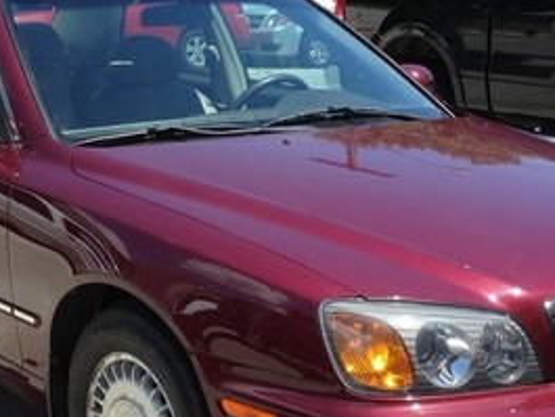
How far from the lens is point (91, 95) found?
4.16 metres

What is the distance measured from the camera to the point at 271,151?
3921 millimetres

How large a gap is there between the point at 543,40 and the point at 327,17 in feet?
13.3

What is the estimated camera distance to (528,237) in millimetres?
3375

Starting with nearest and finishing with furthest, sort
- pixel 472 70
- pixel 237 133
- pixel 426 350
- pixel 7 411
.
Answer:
pixel 426 350
pixel 237 133
pixel 7 411
pixel 472 70

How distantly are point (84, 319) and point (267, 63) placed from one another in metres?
1.29

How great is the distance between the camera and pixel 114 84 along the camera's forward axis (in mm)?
4210

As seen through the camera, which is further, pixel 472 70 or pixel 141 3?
pixel 472 70

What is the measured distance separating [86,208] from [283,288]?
0.81m

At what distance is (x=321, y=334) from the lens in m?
3.01

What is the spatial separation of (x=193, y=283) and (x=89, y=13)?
4.78 feet

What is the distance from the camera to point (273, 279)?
10.2 ft

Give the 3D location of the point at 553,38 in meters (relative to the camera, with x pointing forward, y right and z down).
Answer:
(8.78, 1.85, -1.13)

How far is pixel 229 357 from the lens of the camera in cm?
317

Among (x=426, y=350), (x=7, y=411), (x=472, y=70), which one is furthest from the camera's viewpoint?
(x=472, y=70)

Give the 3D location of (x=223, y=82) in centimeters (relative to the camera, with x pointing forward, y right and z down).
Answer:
(445, -19, -43)

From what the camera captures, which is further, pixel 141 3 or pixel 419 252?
pixel 141 3

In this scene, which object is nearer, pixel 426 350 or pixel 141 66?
pixel 426 350

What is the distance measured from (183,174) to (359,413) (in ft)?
3.33

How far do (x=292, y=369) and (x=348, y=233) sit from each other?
1.38 ft

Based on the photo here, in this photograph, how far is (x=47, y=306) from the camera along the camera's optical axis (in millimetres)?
3803

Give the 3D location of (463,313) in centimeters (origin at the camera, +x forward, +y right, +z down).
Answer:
(304, 44, 25)

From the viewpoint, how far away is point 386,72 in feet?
16.4
